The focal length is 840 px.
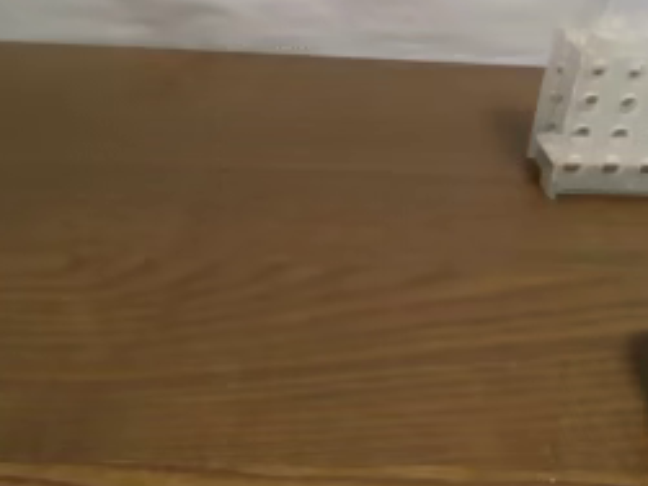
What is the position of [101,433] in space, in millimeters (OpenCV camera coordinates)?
(-84, 71, 321)

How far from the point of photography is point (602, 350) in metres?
0.382

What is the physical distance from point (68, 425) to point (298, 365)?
0.314 ft

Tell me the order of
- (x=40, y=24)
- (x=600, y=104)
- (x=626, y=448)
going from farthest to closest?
(x=40, y=24), (x=600, y=104), (x=626, y=448)

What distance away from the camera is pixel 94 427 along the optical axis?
0.323 m

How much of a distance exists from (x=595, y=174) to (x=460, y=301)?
0.412 ft

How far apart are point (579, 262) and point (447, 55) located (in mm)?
251

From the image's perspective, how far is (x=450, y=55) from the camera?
633 mm

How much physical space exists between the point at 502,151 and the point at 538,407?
21.6 cm

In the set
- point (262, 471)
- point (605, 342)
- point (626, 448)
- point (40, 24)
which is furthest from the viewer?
point (40, 24)

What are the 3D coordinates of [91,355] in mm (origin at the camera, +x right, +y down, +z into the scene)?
(-98, 47, 354)

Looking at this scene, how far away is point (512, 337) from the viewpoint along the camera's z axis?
1.263 ft

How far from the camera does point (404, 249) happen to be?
433 mm

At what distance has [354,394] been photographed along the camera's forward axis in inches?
13.71

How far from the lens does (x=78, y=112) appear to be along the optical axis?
52.8 cm

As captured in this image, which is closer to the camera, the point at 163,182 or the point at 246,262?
the point at 246,262

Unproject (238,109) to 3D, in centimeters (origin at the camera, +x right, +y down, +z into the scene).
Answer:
(-5.6, -8.8, 54.7)

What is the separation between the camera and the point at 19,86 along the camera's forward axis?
549 mm

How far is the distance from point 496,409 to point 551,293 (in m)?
0.087

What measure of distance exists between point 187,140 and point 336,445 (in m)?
0.247

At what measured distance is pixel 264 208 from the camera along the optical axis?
45.6 cm

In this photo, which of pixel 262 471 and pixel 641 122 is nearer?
pixel 262 471

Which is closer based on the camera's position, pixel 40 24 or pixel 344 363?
pixel 344 363
